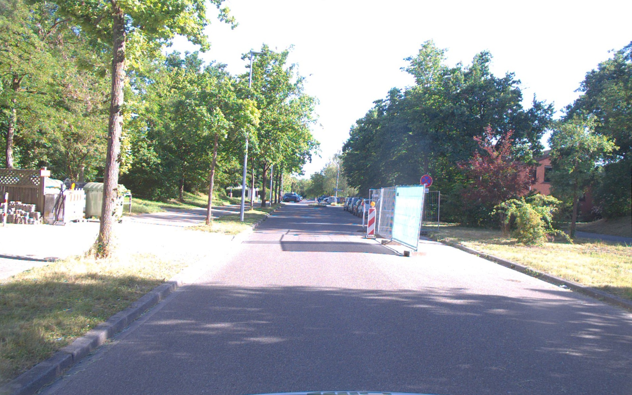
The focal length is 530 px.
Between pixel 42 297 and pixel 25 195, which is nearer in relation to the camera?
pixel 42 297

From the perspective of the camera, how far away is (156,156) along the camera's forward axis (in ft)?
140

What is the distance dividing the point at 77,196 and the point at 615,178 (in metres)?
32.3

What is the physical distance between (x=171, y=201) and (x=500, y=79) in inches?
1113

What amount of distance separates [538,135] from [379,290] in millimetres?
29380

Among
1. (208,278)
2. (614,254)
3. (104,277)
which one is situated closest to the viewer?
(104,277)

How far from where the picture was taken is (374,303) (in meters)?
7.84

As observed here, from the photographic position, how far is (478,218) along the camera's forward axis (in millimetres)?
31200

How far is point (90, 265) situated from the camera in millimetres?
9648

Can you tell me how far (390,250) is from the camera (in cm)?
1610

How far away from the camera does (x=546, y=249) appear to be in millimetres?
18037

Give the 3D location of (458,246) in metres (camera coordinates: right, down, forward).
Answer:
(5.17, 1.86, 20.07)

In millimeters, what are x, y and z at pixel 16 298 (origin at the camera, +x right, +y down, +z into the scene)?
(-3858, 1261, 6742)

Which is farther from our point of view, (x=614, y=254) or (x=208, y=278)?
(x=614, y=254)

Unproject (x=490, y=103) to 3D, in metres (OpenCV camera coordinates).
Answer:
(10.59, -5.41, 33.25)

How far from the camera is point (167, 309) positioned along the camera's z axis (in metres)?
7.40

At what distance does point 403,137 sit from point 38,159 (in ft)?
79.1

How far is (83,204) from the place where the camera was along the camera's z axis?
1957cm

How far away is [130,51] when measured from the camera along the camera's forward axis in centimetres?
1012

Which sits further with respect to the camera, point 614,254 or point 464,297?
point 614,254

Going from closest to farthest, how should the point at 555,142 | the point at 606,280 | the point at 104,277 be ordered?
the point at 104,277 < the point at 606,280 < the point at 555,142

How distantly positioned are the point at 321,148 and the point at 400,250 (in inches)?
1402

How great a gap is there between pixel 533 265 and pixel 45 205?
15.3 metres
